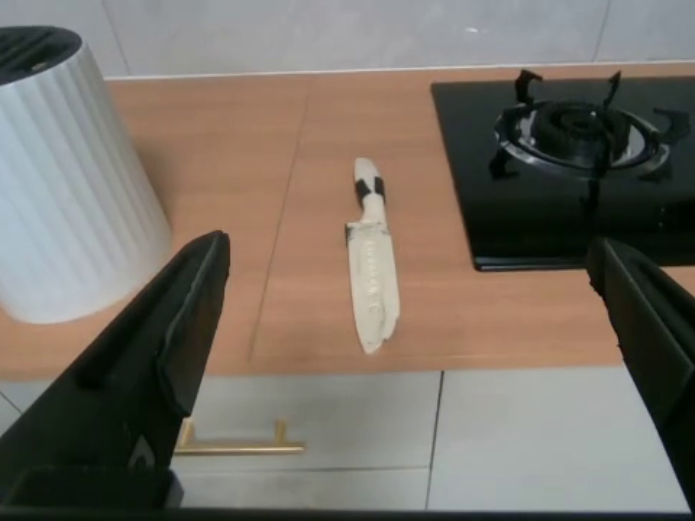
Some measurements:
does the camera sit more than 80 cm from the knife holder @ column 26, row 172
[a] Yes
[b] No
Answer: b
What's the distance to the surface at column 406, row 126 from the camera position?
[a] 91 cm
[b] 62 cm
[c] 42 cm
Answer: b
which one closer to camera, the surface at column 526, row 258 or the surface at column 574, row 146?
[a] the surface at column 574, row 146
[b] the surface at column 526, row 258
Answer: b
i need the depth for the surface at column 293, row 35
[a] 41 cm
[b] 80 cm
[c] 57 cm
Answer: b
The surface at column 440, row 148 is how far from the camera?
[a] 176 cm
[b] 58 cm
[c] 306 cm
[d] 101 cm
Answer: b
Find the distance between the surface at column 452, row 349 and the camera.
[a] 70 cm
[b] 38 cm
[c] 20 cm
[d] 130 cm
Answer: b
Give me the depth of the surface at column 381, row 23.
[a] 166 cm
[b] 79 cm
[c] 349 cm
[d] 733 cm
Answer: b
